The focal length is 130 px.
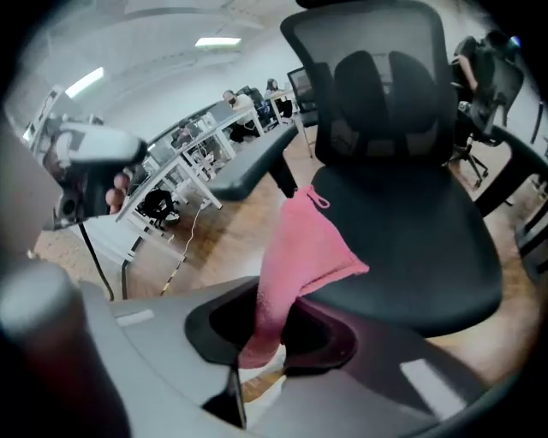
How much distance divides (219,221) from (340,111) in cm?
133.0

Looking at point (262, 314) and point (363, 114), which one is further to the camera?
point (363, 114)

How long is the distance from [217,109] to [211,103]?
2.40 meters

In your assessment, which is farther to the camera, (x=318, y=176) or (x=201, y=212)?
(x=201, y=212)

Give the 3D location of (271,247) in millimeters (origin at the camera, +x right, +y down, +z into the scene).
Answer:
(-2, 23, 95)

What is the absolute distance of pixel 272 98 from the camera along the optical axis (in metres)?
2.01

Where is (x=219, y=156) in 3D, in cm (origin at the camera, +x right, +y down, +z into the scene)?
(-111.9, -122.7, 236.3)

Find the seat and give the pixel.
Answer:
(419, 248)

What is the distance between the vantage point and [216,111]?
1.28m

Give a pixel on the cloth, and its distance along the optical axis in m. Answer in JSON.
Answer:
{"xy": [304, 248], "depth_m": 0.090}

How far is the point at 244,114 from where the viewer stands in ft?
4.68

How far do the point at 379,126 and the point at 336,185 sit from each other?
22.9cm

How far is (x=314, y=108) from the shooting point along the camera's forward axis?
3.877ft

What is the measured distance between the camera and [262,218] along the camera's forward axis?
3.624ft

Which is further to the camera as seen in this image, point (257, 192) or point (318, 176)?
point (257, 192)

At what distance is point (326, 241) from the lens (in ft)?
0.31

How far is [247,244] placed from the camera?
99.2 cm

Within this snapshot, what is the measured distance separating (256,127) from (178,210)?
74.97 inches

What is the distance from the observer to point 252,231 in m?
1.06
